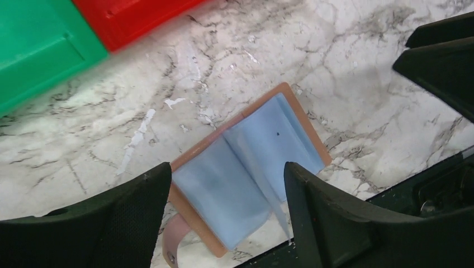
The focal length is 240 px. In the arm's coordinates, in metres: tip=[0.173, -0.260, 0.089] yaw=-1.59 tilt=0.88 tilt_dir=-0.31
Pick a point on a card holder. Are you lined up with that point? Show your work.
Card holder: at (227, 188)
Going straight down, the gripper lands at: (202, 154)
Error right in the image ~ 0.023 m
Error up in the image ~ -0.033 m
Image right, in the arm's axes = (cos(yaw), sin(yaw)) = (cos(-1.59), sin(-1.59)) = (-0.019, -1.000)
Image up, in the arm's axes = (-sin(yaw), cos(yaw)) = (1.000, -0.019)
Move = error right * image right + error up * image up = 0.023 * (-0.019, -1.000) + (-0.033) * (1.000, -0.019) = (-0.033, -0.022) m
Target = tip + move = (0.173, -0.260) + (-0.033, -0.022) = (0.140, -0.282) m
Length of the move = sqrt((-0.033)**2 + (-0.022)**2) = 0.040 m
Lined up (within 0.02 m)? 0.040 >= 0.02, so no
